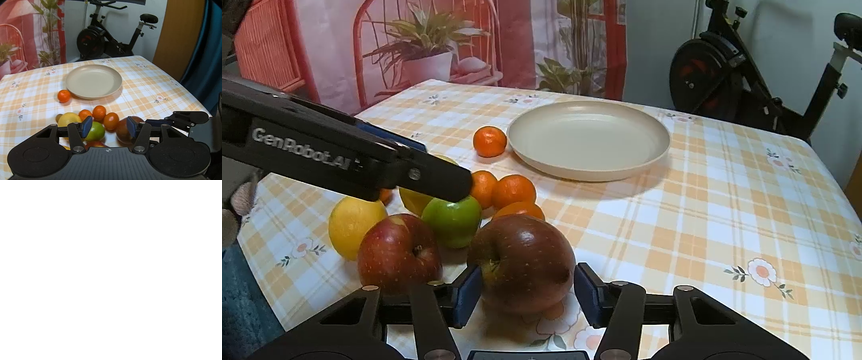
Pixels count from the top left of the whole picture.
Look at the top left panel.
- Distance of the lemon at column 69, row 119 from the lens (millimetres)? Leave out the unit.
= 198
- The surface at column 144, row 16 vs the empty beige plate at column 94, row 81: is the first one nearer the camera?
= no
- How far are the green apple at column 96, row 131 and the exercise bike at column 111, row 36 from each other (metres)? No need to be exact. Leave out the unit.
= 1.23
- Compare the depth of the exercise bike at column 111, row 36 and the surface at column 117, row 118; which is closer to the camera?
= surface at column 117, row 118
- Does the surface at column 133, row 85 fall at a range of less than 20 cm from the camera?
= no
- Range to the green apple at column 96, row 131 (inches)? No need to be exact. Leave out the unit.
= 8
